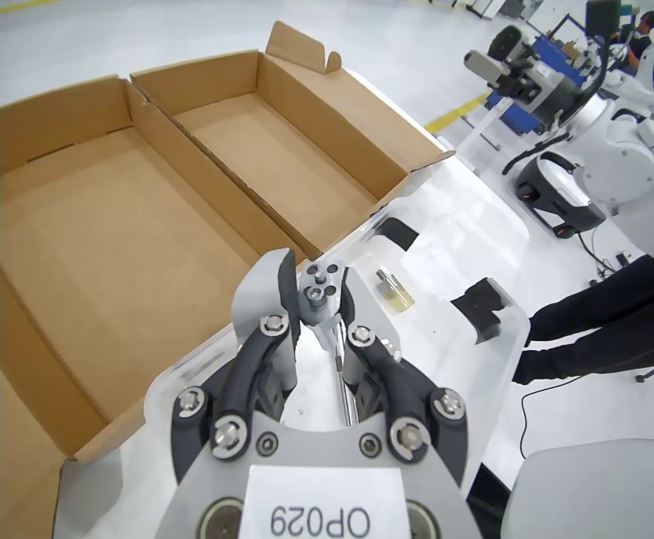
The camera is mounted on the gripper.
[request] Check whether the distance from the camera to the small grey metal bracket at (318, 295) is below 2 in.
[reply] no
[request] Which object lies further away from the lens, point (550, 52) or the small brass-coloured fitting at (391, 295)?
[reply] point (550, 52)
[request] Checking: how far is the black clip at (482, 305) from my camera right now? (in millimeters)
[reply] around 278 mm
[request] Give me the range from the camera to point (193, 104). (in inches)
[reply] around 13.8 in
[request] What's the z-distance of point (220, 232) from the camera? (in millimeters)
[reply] around 285 mm
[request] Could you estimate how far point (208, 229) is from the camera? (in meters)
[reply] around 0.281 m
